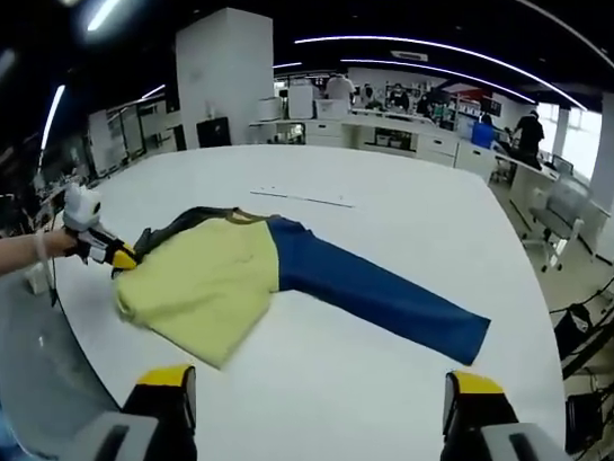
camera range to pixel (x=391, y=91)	4819 millimetres.
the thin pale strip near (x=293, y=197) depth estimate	602 millimetres.
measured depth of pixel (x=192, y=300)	313 millimetres.
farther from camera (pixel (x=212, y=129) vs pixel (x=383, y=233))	Pixel (x=212, y=129).
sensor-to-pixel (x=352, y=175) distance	743 millimetres.
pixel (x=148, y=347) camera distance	250 millimetres.
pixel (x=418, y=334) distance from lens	253 millimetres.
